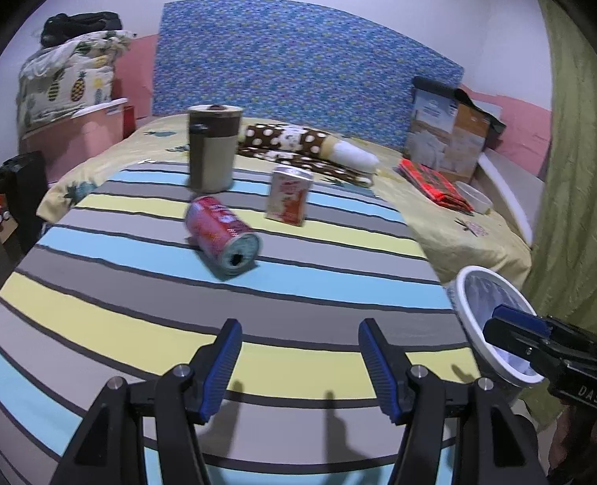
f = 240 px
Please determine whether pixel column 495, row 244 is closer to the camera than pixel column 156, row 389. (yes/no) No.
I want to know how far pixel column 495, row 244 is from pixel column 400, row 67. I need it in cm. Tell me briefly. Somewhere around 117.0 cm.
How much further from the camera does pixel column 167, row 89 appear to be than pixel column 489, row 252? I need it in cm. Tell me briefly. 43.3 cm.
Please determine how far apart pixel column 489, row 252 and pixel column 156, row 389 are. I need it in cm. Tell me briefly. Estimated: 93.5 cm.
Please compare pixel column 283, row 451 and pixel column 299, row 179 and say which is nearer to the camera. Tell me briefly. The nearer one is pixel column 283, row 451.
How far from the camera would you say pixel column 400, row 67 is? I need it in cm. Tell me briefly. Looks like 110.6 cm.
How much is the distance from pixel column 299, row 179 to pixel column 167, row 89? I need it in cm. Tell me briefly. My estimate is 140.7 cm.
